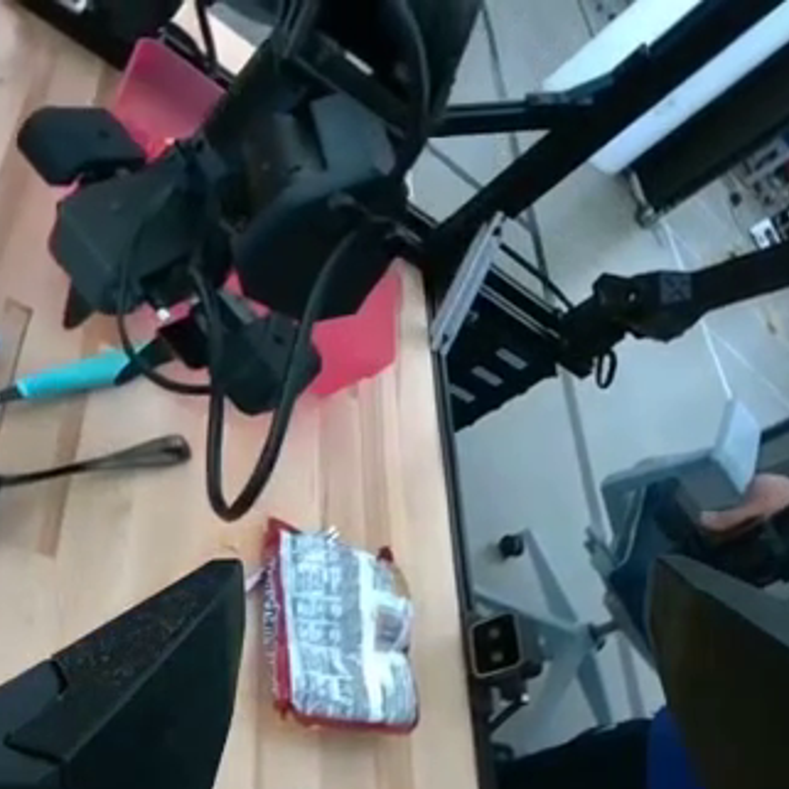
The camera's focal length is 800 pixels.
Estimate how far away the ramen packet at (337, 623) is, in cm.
51.7
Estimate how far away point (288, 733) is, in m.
0.47
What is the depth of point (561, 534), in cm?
249.7
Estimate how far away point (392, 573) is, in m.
0.54
